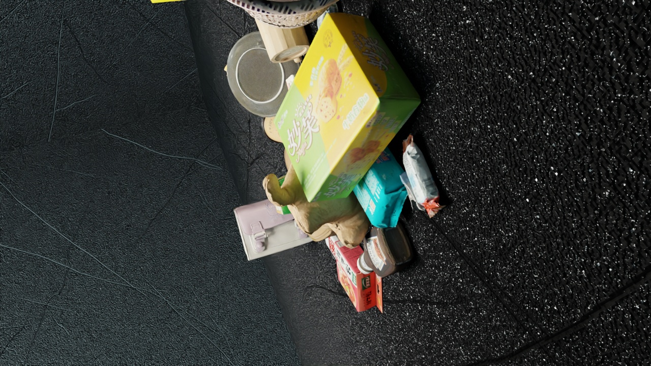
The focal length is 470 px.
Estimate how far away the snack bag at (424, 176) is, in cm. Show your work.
Endpoints: (403, 140), (434, 215)
Actual span: about 10.1 cm
Apparent span = sqrt((434 - 403)^2 + (215 - 140)^2) = 81 px
Distance = focal length * actual span / apparent span = 470 * 10.1 / 81 = 58.6 cm
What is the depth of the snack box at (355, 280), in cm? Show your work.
Endpoints: (337, 239), (380, 312)
Actual span: about 17.1 cm
Apparent span = sqrt((380 - 337)^2 + (312 - 239)^2) = 85 px
Distance = focal length * actual span / apparent span = 470 * 17.1 / 85 = 94.6 cm
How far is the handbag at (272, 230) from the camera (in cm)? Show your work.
Endpoints: (247, 258), (311, 239)
Actual span: about 18.1 cm
Apparent span = sqrt((311 - 247)^2 + (258 - 239)^2) = 67 px
Distance = focal length * actual span / apparent span = 470 * 18.1 / 67 = 127.0 cm
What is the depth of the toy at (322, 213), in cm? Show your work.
Endpoints: (262, 183), (368, 230)
Actual span: about 18.4 cm
Apparent span = sqrt((368 - 262)^2 + (230 - 183)^2) = 116 px
Distance = focal length * actual span / apparent span = 470 * 18.4 / 116 = 74.6 cm
